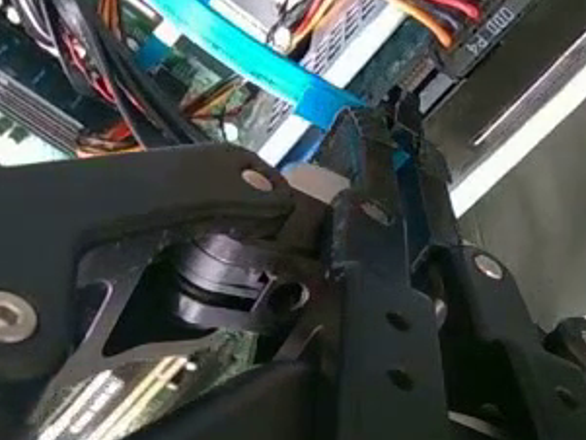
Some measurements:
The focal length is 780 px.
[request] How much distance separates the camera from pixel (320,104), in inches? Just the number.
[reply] 6.5
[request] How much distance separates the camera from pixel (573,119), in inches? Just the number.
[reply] 10.9
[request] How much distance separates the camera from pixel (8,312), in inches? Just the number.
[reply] 2.8
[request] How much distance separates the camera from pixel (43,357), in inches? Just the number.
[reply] 2.7
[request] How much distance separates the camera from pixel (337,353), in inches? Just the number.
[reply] 3.2
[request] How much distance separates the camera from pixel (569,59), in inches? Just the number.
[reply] 6.1
